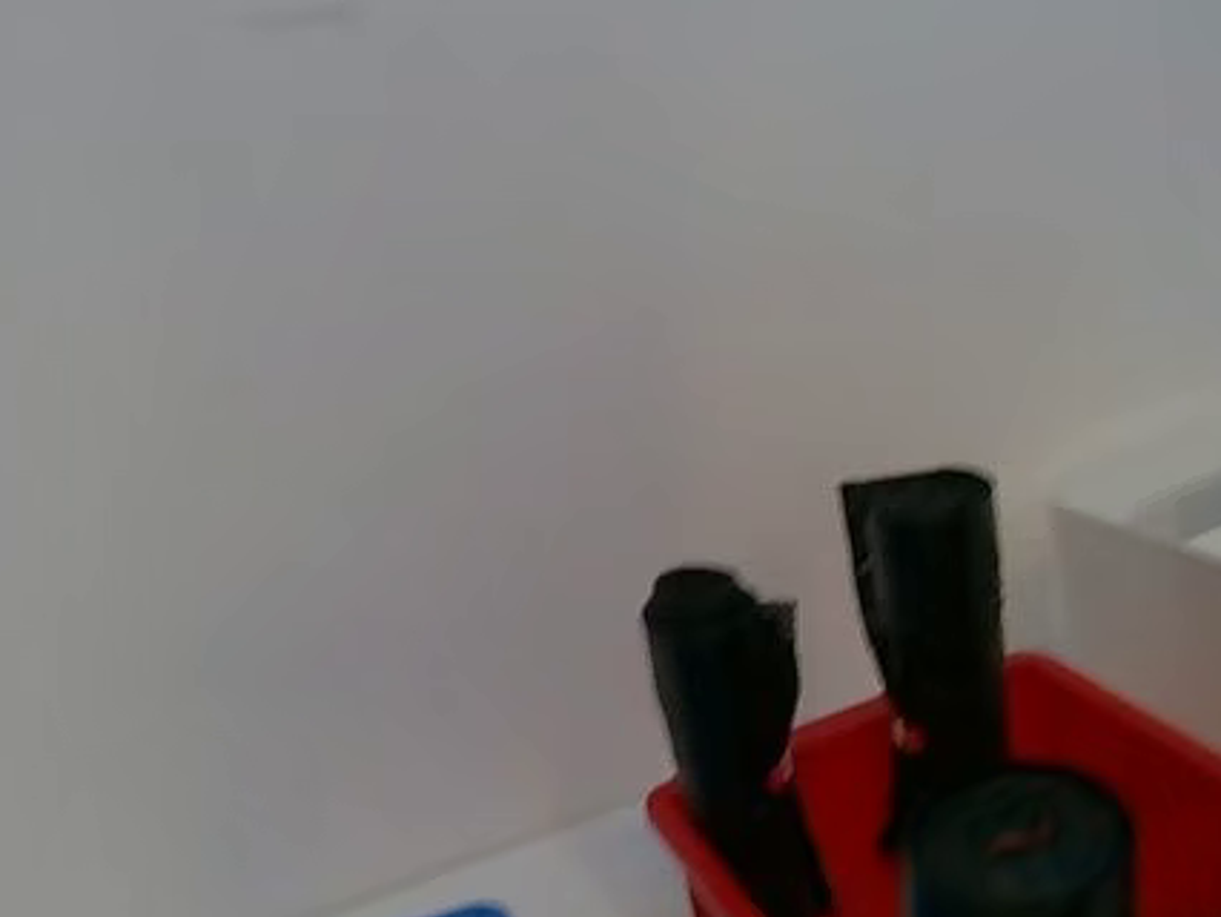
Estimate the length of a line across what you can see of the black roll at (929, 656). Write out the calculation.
True span ≈ 4.2 cm
Edges: (879, 663), (1001, 648)
Apparent span = sqrt((1001 - 879)^2 + (663 - 648)^2) = 123 px
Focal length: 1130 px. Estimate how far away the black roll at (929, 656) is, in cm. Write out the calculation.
Distance = focal length * true span / apparent span = 1130 * 4.2 / 123 = 38.6 cm
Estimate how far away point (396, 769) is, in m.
0.506
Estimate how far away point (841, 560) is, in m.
0.541
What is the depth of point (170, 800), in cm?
47.8
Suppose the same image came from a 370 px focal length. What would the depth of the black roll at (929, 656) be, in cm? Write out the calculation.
Distance = focal length * true span / apparent span = 370 * 4.2 / 123 = 12.6 cm
